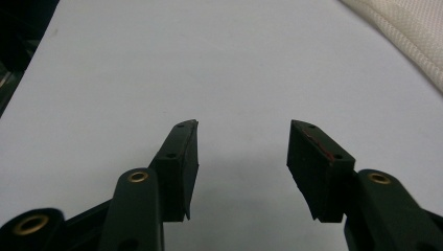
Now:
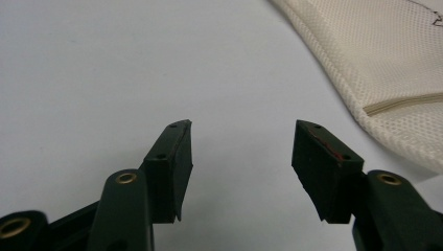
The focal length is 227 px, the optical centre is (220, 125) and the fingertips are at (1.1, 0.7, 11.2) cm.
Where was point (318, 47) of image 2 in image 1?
[412, 48]
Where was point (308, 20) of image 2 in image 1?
[400, 23]
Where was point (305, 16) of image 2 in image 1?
[396, 19]
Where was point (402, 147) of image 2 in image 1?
out of view
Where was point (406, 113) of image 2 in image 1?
out of view
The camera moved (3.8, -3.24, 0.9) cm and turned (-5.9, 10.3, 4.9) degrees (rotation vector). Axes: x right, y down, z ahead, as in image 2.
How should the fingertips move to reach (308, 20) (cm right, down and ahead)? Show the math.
In image 1: (400, 23)
Lens distortion: small
Corrected for the turn = (400, 23) rotated by (5.9, -10.3, -4.9) degrees = (339, -6)
Disparity in x = 339 - 308 = 31 px
Pixels from centre = 339 - 220 = 119 px
Depth = (focal length × move right - pixels from centre × move ahead) / disparity = (227 × 3.8 - 119 × 0.9) / 31 = (862.6 - 107.1) / 31 = 755.5 / 31 = 24.4 cm
Right of the camera ≈ 9.6 cm
Down from the camera ≈ -11.4 cm
From the fingertips = (right, down, depth) - fingertips = (9.6, -11.4, 24.4) - (1.1, 0.7, 11.2) = (8.5, -12.1, 13.2) cm
Would closing now pinch that exact spot? no
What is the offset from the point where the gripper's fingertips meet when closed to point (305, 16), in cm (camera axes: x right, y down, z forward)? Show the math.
In image 1: (396, 19)
Lens distortion: small
Corrected for the turn = (396, 19) rotated by (5.9, -10.3, -4.9) degrees = (336, -10)
Disparity in x = 336 - 305 = 31 px
Pixels from centre = 336 - 220 = 116 px
Depth = (focal length × move right - pixels from centre × move ahead) / disparity = (227 × 3.8 - 116 × 0.9) / 31 = (862.6 - 104.4) / 31 = 758.2 / 31 = 24.5 cm
Right of the camera ≈ 9.3 cm
Down from the camera ≈ -11.9 cm
From the fingertips = (right, down, depth) - fingertips = (9.3, -11.9, 24.5) - (1.1, 0.7, 11.2) = (8.2, -12.6, 13.3) cm
Would closing now pinch that exact spot? no
